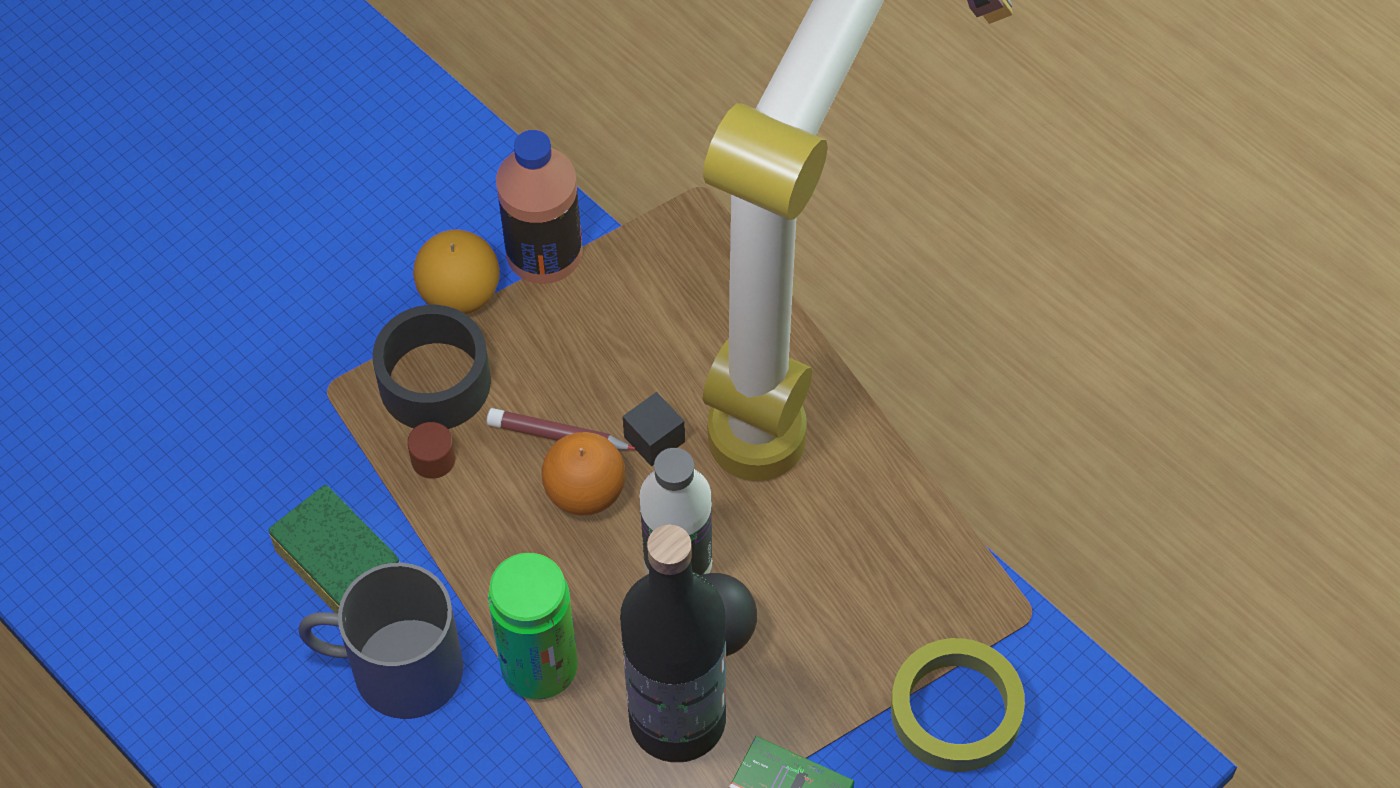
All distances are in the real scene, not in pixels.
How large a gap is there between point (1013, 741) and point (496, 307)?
57.7 cm

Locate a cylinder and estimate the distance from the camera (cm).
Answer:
(431, 450), 220.8 cm

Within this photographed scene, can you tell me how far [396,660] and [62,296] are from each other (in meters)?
0.459

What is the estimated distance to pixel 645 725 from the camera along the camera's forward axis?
206.0 centimetres

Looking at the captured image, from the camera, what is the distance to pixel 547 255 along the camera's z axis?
2.285 metres

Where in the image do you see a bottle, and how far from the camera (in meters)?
(674,653), 1.937 meters

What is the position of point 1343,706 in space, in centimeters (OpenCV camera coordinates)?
(73.8, 35.9, 312.2)

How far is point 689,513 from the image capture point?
2073 mm

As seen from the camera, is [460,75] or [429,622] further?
[460,75]

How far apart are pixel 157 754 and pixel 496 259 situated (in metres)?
0.497

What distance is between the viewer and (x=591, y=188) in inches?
137.37

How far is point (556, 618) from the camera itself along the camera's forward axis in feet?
6.640

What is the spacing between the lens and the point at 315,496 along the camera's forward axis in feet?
7.166

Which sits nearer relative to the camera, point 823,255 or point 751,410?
point 751,410

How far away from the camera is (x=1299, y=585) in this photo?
319.8 centimetres

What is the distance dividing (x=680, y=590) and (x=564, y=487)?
0.295 metres

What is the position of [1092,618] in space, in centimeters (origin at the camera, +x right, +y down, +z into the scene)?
(45.9, 26.2, 318.0)

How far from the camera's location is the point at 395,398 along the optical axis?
2221 millimetres
